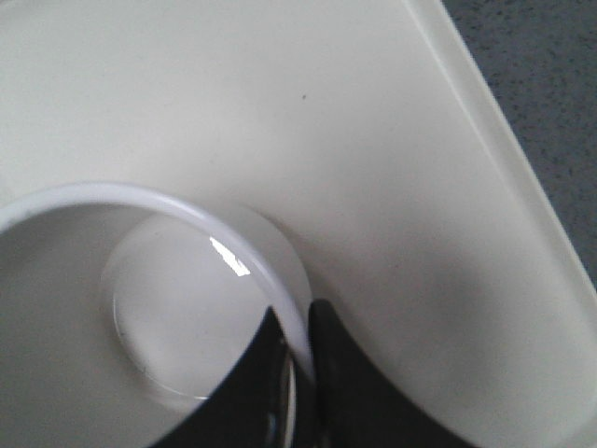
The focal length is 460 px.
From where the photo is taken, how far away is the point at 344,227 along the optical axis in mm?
203

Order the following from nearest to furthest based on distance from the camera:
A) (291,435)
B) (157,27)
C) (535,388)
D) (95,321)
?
1. (291,435)
2. (95,321)
3. (157,27)
4. (535,388)

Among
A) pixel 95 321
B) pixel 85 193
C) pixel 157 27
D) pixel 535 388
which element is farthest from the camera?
pixel 535 388

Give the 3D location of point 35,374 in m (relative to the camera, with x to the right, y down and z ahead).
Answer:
(-0.076, 0.047, 0.136)

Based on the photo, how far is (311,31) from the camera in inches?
7.96

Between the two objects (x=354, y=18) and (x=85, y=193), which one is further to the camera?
(x=354, y=18)

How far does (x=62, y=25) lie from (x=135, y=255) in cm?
10.0

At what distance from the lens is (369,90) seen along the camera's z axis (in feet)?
0.67

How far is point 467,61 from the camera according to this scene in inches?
7.96

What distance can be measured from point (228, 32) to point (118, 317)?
12.5 centimetres

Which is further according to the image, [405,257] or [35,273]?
[405,257]

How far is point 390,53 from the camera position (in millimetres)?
207

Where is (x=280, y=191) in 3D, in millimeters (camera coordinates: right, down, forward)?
(-7, -9, 199)

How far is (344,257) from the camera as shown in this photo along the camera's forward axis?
203 mm

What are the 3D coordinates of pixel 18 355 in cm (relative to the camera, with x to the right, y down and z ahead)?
(-7.9, 4.0, 13.1)

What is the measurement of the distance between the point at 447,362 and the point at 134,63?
18.9 centimetres

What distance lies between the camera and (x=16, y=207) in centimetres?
10.2

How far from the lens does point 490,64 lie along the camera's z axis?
0.708 ft

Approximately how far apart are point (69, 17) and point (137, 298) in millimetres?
118

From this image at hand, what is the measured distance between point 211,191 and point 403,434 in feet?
0.48

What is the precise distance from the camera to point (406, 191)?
0.21 meters

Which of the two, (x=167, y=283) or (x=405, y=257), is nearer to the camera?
(x=167, y=283)

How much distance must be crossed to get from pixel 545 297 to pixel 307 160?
0.13 metres
